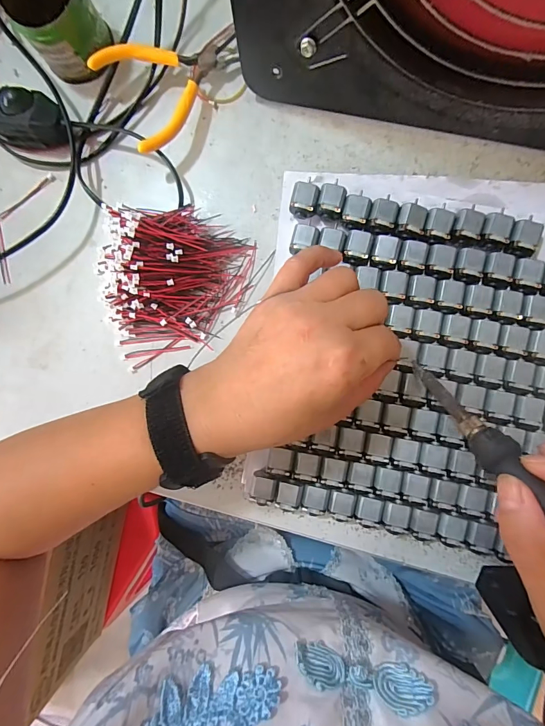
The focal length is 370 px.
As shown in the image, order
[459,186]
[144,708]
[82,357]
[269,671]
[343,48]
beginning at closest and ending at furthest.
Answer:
[144,708] < [269,671] < [343,48] < [459,186] < [82,357]

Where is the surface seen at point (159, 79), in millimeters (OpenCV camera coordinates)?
(-89, -223, 292)

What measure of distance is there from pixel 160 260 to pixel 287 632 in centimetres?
25.1

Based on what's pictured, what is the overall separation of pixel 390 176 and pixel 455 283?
0.310 ft

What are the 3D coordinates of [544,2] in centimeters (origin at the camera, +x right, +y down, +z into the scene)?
(13.4, -17.8, 18.3)

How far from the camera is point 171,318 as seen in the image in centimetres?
29.2

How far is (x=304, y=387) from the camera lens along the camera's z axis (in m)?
0.182

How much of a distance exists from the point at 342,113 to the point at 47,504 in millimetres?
328

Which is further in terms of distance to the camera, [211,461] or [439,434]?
[439,434]

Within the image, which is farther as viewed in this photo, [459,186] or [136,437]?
[459,186]

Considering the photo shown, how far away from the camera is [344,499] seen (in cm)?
27.2

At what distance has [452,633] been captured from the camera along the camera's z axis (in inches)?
14.87

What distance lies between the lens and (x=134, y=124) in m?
0.296

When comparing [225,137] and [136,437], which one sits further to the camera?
[225,137]

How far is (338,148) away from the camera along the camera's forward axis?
0.938 feet

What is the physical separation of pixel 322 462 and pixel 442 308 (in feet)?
0.460

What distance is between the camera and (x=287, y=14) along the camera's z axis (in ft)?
0.735

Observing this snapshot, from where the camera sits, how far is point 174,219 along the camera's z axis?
28.1cm

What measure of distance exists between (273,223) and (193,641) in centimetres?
27.5

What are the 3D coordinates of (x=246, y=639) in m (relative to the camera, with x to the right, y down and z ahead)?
(-0.014, 0.148, 0.199)

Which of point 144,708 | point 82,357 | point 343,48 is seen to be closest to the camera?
point 144,708

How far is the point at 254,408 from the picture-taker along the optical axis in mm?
189

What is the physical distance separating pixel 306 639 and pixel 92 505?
13.7cm
